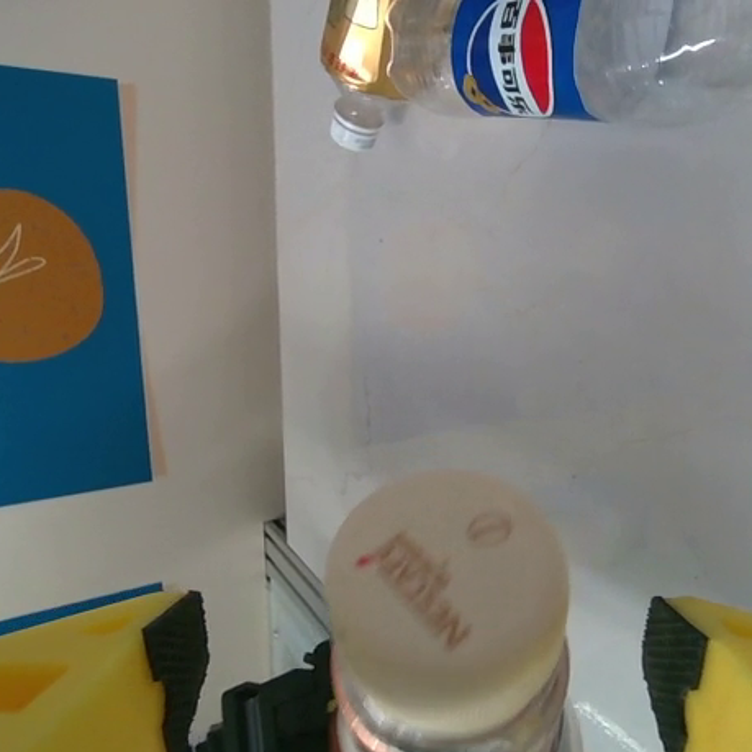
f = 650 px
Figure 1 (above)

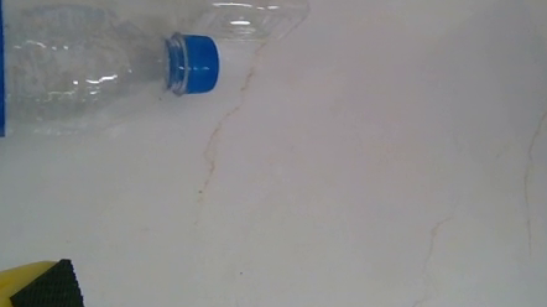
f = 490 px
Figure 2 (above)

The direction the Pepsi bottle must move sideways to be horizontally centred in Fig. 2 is right.
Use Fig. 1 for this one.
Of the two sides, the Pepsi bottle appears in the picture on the right.
